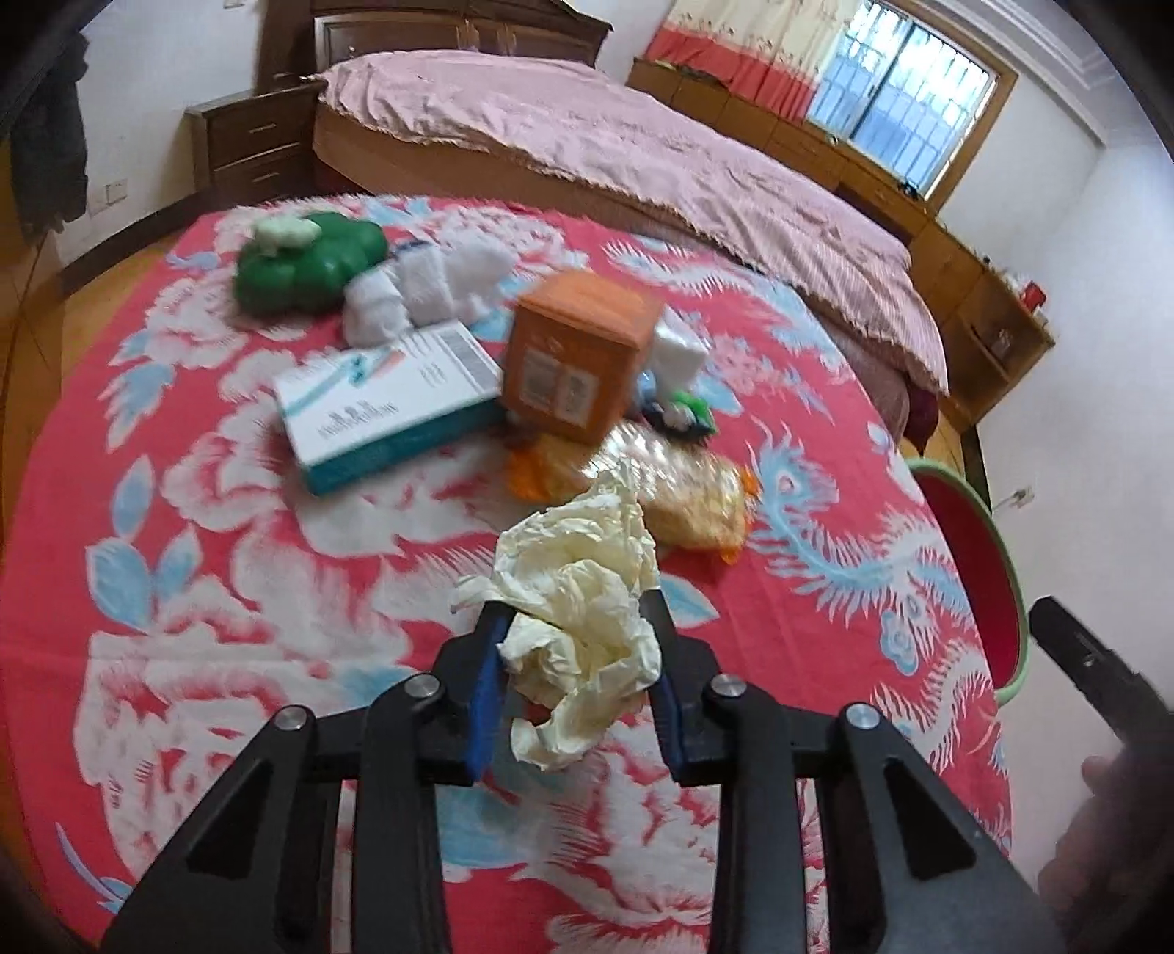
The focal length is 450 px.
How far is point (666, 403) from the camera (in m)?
0.189
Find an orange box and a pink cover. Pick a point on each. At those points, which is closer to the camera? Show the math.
Orange box: at (580, 339), depth ≈ 13.5 cm
Pink cover: at (564, 120), depth ≈ 82.6 cm
Depths: 13.5 < 82.6
Answer: orange box
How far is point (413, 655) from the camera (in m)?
0.127
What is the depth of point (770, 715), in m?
0.065
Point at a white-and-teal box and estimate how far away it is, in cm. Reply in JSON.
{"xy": [356, 412], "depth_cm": 14.6}
